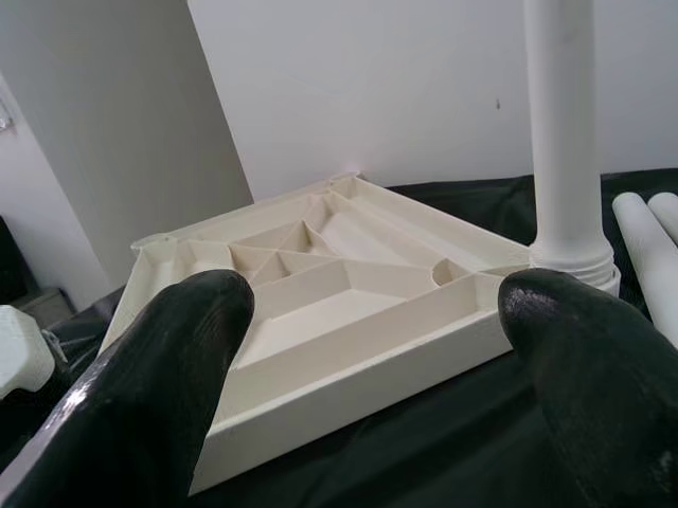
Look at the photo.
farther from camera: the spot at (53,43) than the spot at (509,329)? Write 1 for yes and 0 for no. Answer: 1
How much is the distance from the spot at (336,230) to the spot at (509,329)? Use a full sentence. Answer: The distance separating the spot at (336,230) and the spot at (509,329) is roughly 422 mm.
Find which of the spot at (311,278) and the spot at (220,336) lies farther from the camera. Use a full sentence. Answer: Ranking the spot at (311,278) and the spot at (220,336) by depth, the farther comes out as the spot at (311,278).
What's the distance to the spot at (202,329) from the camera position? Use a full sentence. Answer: Looking through the camera, the spot at (202,329) is about 74 mm away.
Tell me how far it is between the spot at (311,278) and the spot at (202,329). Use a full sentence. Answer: The straight-line distance between the spot at (311,278) and the spot at (202,329) is 286 mm.
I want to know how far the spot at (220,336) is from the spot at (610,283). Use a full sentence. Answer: The segment joining the spot at (220,336) and the spot at (610,283) has a length of 259 mm.
